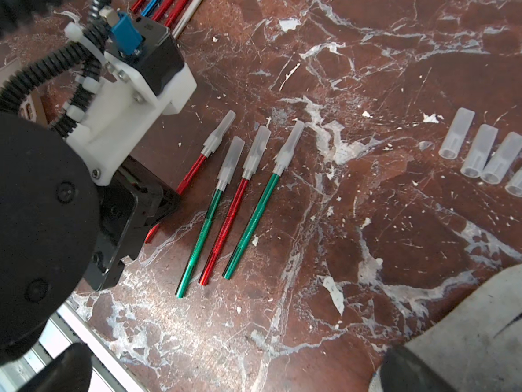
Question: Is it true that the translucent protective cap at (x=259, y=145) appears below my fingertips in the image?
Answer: no

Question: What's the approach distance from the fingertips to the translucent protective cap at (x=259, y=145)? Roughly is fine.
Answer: about 0.19m

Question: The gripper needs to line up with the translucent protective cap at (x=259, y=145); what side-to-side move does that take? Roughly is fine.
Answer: right by 0.02m

